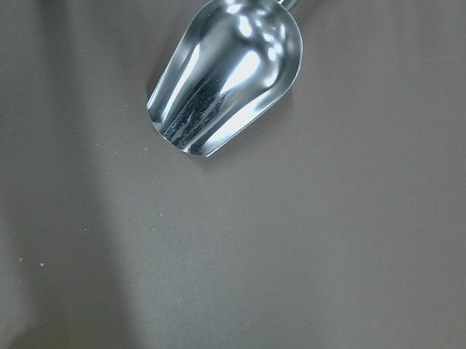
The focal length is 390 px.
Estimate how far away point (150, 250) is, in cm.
36.0
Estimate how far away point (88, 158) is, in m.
0.348
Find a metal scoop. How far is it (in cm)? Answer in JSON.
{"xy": [234, 63], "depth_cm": 32.3}
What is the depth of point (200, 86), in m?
0.330
